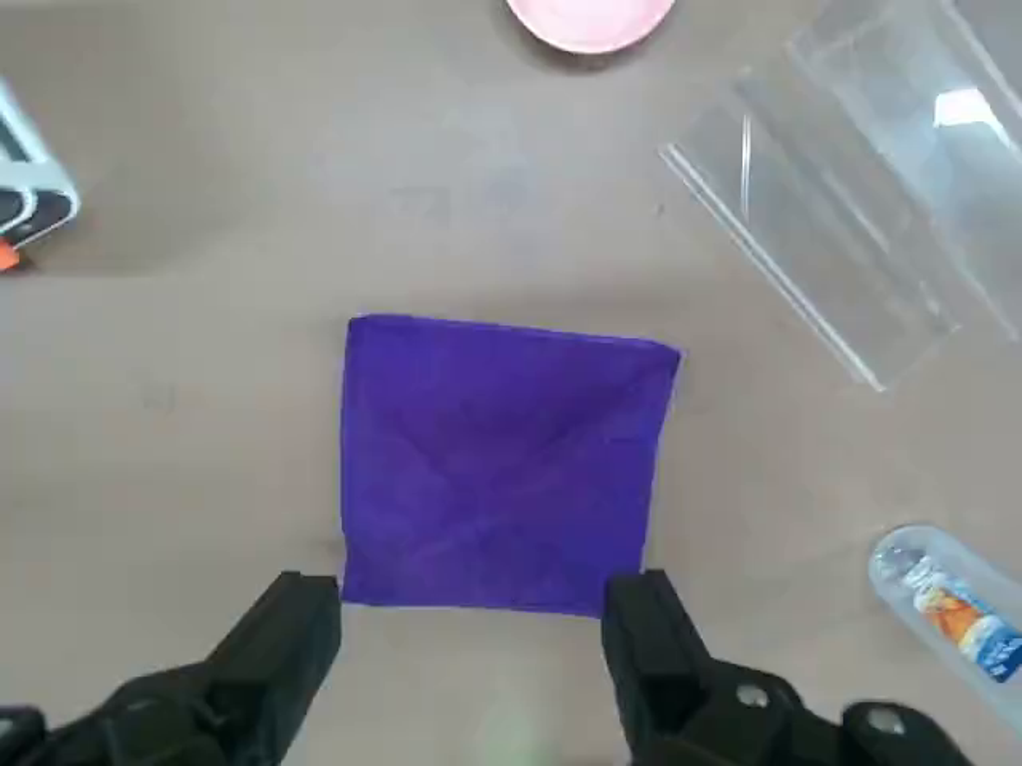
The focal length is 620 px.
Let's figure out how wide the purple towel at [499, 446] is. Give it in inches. 11.3 in
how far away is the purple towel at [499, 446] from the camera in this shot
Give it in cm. 56.7 cm
